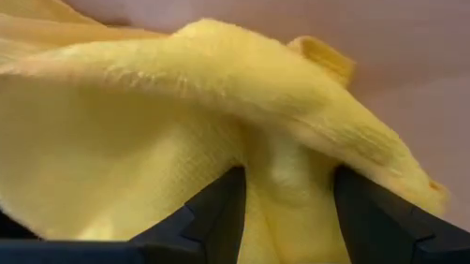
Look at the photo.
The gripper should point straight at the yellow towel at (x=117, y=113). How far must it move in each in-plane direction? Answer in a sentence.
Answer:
For a straight-on approach to the yellow towel, shift the end effector 2.3in left and 1.1in up.
